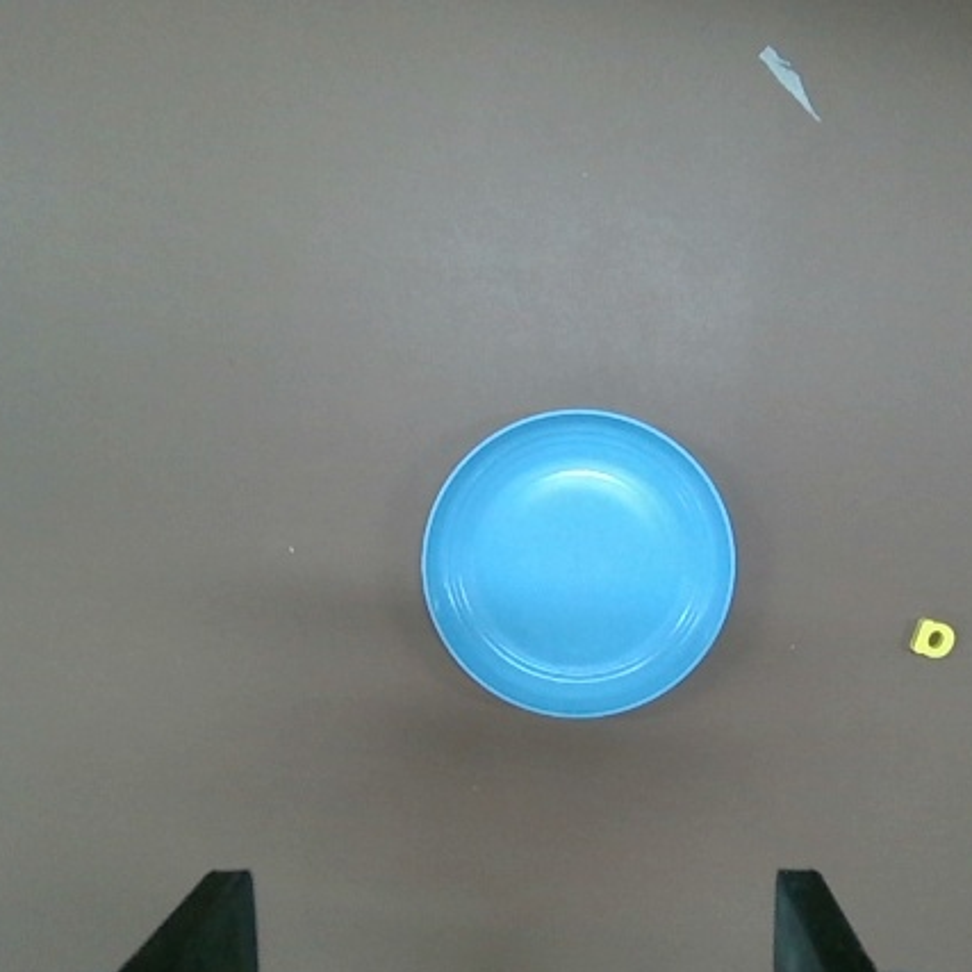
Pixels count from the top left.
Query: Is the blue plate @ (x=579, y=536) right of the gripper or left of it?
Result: right
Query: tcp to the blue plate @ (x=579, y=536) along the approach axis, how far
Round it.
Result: 41 cm
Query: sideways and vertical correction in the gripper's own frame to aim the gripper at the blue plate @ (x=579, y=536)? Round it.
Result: right by 1 cm, up by 4 cm
